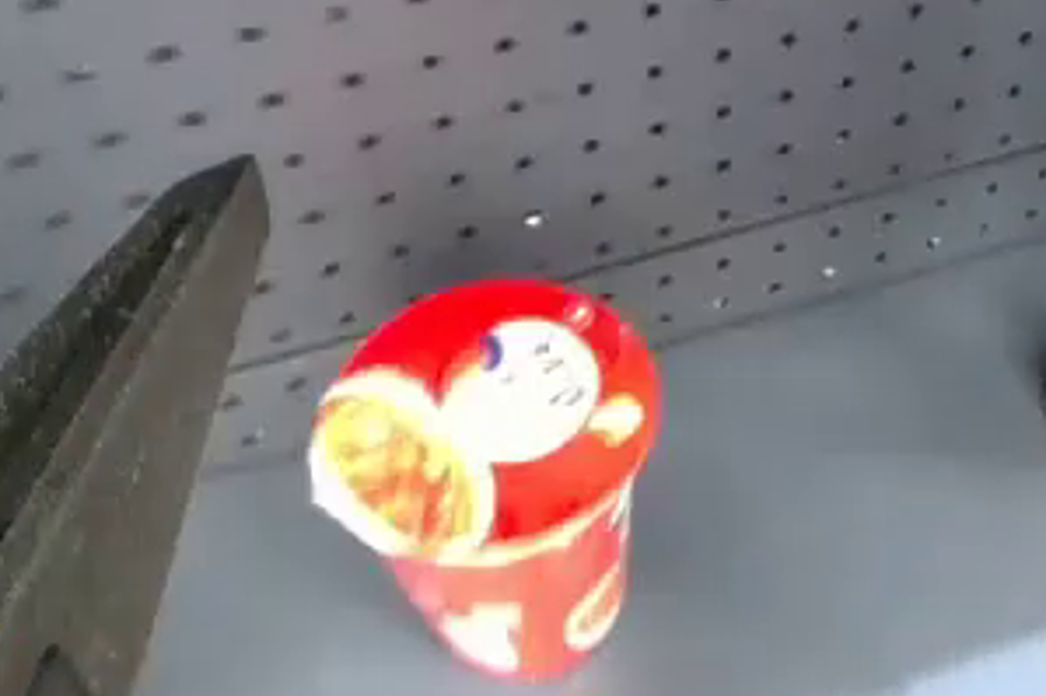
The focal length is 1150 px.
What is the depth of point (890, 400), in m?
0.45
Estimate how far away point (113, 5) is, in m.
0.31
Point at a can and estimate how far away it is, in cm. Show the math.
Pixel: (484, 438)
Edge pixels: (311, 439), (630, 500)
Span in the image = sqrt((630 - 311)^2 + (500 - 439)^2) = 325 px
Real span: about 9.1 cm
Depth = focal length * real span / span in the image = 1150 * 9.1 / 325 = 32.2 cm
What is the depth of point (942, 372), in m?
0.46
